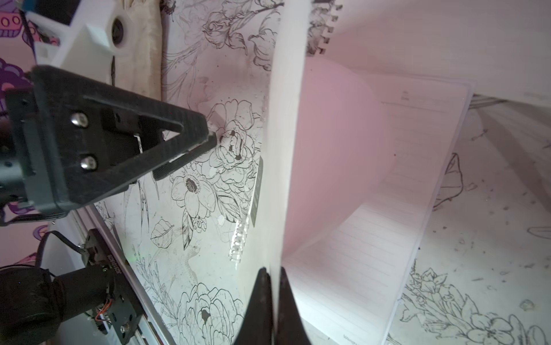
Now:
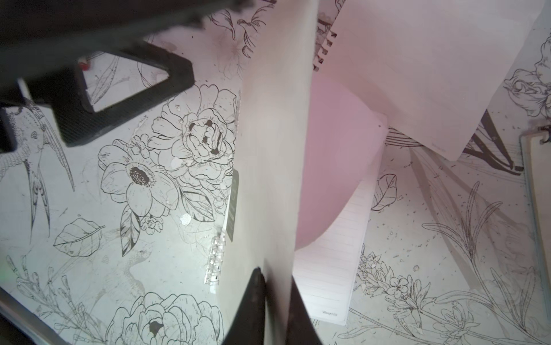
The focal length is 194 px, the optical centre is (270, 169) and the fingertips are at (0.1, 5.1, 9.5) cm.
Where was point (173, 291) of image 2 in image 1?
[215, 285]
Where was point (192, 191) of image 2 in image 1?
[224, 194]
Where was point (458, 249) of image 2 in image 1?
out of view
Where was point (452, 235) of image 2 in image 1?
out of view
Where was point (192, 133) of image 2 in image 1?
[221, 144]
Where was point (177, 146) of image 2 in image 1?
[212, 157]
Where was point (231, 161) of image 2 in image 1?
[251, 164]
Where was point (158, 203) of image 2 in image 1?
[203, 206]
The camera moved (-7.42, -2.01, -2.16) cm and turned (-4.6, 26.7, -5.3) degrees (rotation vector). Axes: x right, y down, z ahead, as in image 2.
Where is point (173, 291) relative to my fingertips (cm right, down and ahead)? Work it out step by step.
In image 1: (215, 285)
Lens distortion: small
Without the rotation = (215, 285) rotated by (4.6, -26.7, 5.3) degrees = (85, 285)
Disparity in x = 85 - 173 = -88 px
Pixels from centre = 85 - 270 = -185 px
Depth = (focal length · move right - pixels from centre · move ahead) / disparity = (194 · (-7.42) - (-185) · (-2.16)) / (-88) = (-1439.48 - 399.6) / (-88) = -1839.08 / (-88) = 20.9 cm
Right of the camera ≈ -10.5 cm
Down from the camera ≈ 12.3 cm
Offset = (right, down, depth) - fingertips = (-10.5, 12.3, 20.9) - (0.1, 5.1, 9.5) = (-10.6, 7.2, 11.4) cm
Between the fingers? no
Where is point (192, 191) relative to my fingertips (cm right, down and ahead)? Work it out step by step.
In image 1: (224, 194)
Lens distortion: small
Without the rotation = (224, 194) rotated by (4.6, -26.7, 5.3) degrees = (106, 172)
Disparity in x = 106 - 192 = -86 px
Pixels from centre = 106 - 270 = -164 px
Depth = (focal length · move right - pixels from centre · move ahead) / disparity = (194 · (-7.42) - (-164) · (-2.16)) / (-86) = (-1439.48 - 354.24) / (-86) = -1793.72 / (-86) = 20.9 cm
Right of the camera ≈ -8.3 cm
Down from the camera ≈ 2.2 cm
Offset = (right, down, depth) - fingertips = (-8.3, 2.2, 20.9) - (0.1, 5.1, 9.5) = (-8.4, -2.9, 11.4) cm
Between the fingers? no
